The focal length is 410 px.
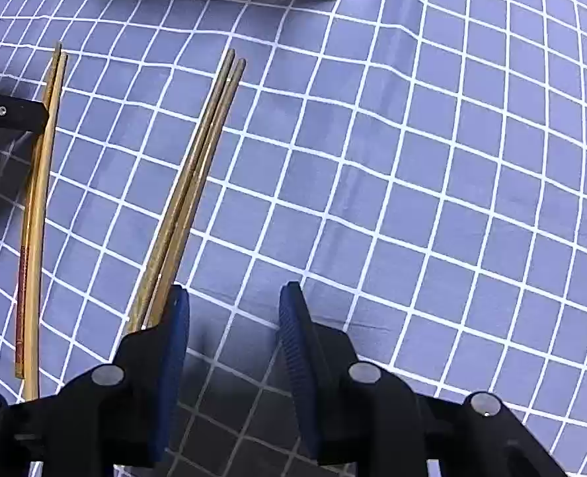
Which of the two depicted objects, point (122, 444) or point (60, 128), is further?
point (60, 128)

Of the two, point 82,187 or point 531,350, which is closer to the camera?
point 531,350

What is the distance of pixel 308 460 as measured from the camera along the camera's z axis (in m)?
0.17

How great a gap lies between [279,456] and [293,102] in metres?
0.17

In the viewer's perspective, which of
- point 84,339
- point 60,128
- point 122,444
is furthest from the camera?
point 60,128

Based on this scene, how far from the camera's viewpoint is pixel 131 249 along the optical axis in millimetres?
197

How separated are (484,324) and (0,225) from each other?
0.28 metres

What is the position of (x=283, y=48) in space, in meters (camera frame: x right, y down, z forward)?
(-0.003, -0.102, 0.203)

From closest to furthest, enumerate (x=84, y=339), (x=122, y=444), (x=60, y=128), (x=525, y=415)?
(x=122, y=444) → (x=525, y=415) → (x=84, y=339) → (x=60, y=128)

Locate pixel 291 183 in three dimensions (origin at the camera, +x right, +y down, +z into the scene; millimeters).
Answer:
(-1, -26, 192)

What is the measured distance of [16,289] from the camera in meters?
0.20

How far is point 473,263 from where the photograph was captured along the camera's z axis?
0.580 ft

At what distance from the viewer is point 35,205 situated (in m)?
0.20

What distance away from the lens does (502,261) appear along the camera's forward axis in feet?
0.57

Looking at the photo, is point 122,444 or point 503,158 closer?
point 122,444

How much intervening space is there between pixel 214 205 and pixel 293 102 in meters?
0.07

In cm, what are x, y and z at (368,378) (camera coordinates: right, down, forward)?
(1.6, 3.0, 8.2)

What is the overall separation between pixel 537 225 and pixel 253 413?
162 mm

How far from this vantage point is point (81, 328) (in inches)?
7.65

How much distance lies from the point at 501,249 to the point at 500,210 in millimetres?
18

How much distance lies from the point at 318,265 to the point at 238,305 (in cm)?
4.1

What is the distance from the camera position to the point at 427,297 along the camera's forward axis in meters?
0.18

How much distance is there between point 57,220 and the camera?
0.675 ft
